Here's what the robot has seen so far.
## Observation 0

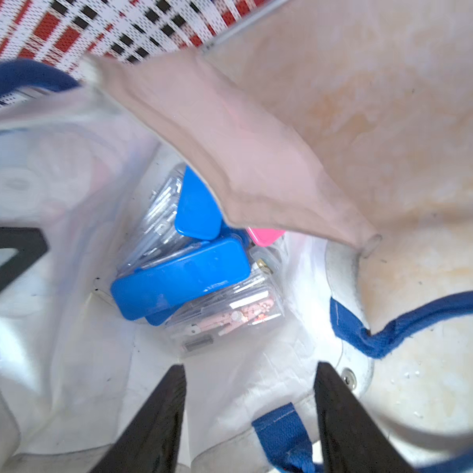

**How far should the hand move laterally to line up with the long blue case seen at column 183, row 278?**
It's 6.4 centimetres left.

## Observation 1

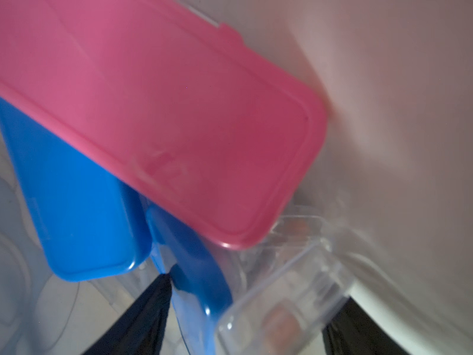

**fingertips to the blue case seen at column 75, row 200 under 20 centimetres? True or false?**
true

